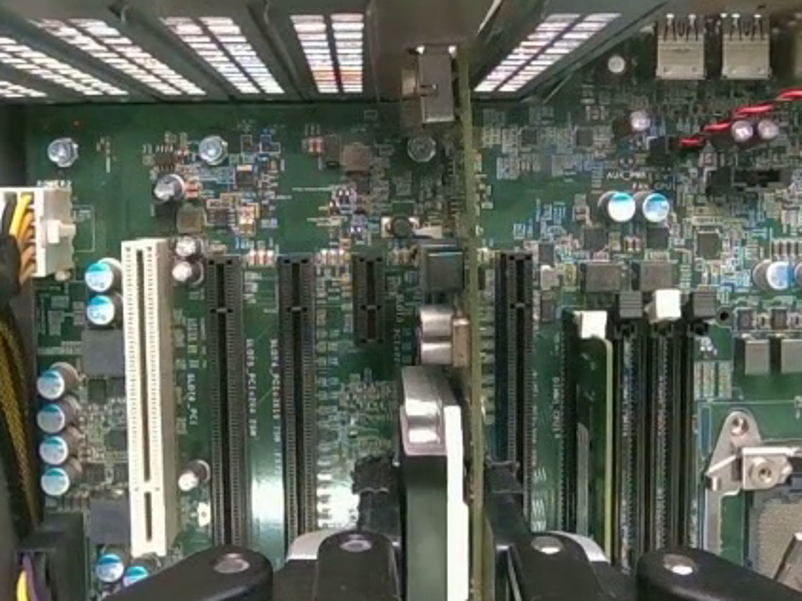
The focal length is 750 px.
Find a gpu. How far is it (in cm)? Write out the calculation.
Position in the image: (438, 537)
Endpoints: (402, 527), (467, 527)
Apparent size = 467 - 402 = 65 px
Real size ~ 1.1 cm
Depth = focal length * real size / apparent size = 750 * 1.1 / 65 = 12.7 cm
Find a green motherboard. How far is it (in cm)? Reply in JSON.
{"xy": [696, 272], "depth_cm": 21.7}
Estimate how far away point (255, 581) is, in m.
0.095
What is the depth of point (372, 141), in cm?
21.2
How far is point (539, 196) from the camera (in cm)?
21.4
